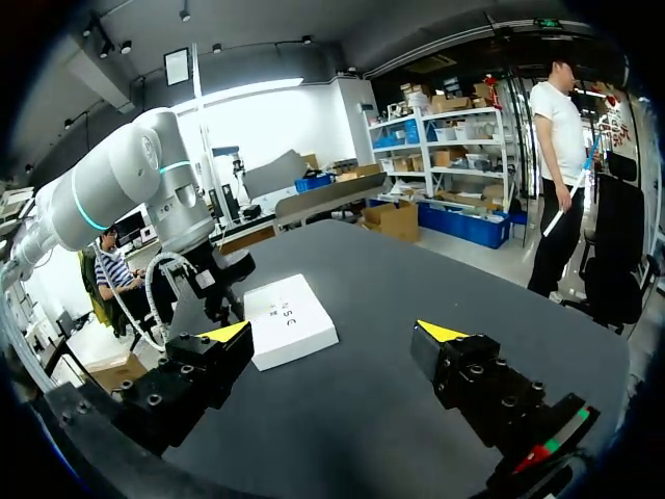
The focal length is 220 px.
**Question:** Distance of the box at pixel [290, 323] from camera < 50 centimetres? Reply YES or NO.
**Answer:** YES.

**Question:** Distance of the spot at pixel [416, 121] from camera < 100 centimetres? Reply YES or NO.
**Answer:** NO.

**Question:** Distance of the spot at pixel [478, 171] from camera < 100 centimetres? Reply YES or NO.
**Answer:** NO.

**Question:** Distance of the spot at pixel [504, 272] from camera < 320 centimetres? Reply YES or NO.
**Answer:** YES.

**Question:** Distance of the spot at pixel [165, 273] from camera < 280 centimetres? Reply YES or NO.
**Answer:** YES.

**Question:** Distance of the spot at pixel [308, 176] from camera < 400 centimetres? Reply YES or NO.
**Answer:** YES.

